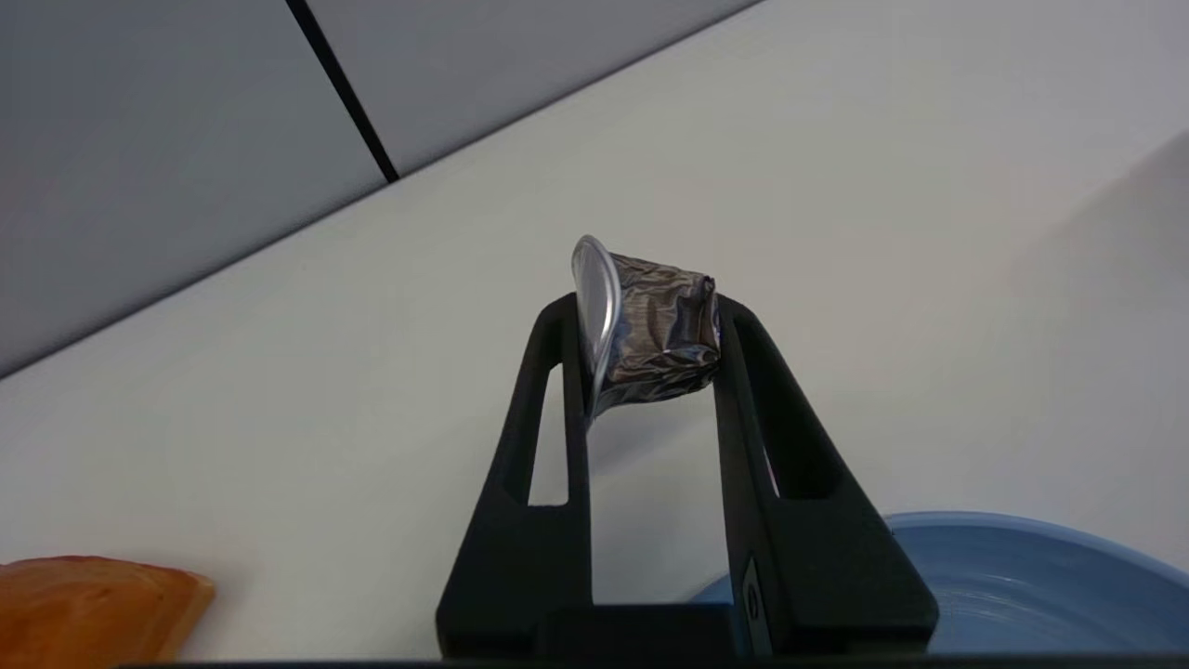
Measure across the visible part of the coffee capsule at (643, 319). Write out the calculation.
Actual size ~ 2.5 cm
Endpoints: (580, 328), (716, 309)
Size in pixels = sqrt((716 - 580)**2 + (328 - 309)**2) = 137 px
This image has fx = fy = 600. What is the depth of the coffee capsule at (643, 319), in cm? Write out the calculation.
Depth = focal length * actual size / size in pixels = 600 * 2.5 / 137 = 10.9 cm
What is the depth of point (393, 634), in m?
0.152
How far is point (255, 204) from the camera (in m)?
0.176
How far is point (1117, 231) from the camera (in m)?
0.193
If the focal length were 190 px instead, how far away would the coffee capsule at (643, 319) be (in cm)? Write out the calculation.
Depth = focal length * actual size / size in pixels = 190 * 2.5 / 137 = 3.5 cm
